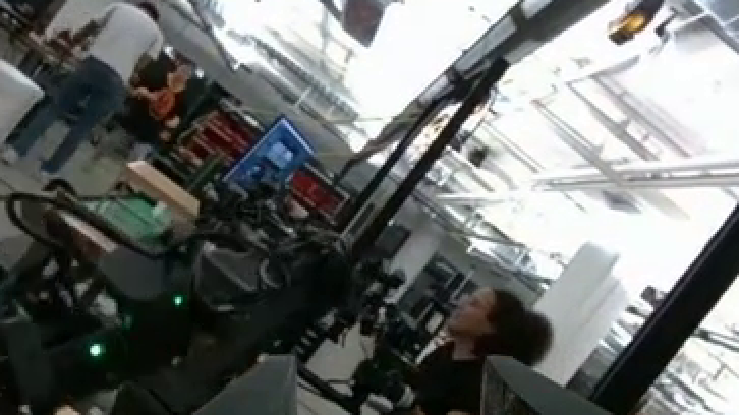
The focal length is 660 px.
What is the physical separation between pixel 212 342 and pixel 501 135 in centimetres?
479.1

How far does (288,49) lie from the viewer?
17.315ft

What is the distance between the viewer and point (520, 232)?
516.2 centimetres

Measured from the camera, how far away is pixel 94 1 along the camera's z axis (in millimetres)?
5175

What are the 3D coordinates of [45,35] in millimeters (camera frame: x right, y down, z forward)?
(-2499, -1320, 5086)

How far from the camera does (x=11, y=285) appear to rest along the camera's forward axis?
74.29 inches

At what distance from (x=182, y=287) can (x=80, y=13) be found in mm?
5330

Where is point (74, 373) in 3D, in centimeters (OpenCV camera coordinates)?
(-22.2, 12.4, 47.3)

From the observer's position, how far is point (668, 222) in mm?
4729

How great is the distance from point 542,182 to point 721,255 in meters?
4.48

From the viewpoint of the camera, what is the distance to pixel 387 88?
5205mm

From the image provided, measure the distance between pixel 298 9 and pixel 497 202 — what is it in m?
2.16

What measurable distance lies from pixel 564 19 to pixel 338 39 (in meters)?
2.95

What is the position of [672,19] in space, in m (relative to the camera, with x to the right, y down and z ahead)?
(1.427, -0.880, 3.266)

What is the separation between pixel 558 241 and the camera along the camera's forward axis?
16.591 ft

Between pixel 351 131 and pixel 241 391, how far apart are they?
5.19 m

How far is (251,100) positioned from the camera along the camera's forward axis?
5310 millimetres

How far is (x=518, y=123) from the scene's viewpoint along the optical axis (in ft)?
16.76
